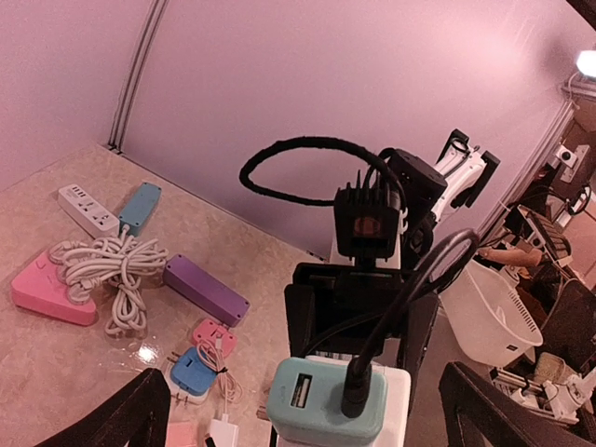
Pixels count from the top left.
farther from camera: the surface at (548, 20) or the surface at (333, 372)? the surface at (548, 20)
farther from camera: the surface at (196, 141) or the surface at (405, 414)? the surface at (196, 141)
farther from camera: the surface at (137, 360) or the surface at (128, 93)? the surface at (128, 93)
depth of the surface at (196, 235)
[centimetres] 68.8 cm
